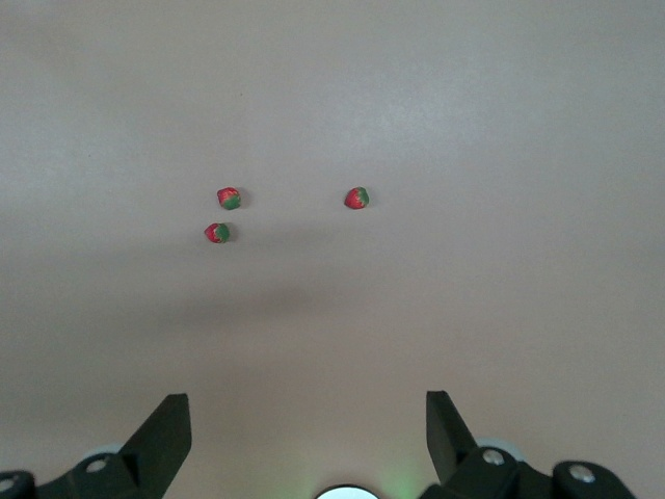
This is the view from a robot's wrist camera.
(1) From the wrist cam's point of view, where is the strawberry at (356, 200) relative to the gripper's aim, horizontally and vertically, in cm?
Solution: 4.6 centimeters to the right and 8.4 centimeters up
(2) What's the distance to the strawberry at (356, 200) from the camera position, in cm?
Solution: 58.2 centimeters
